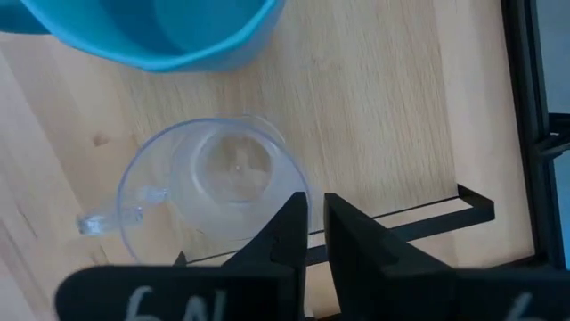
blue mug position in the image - x=159, y=31
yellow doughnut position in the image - Not in the image
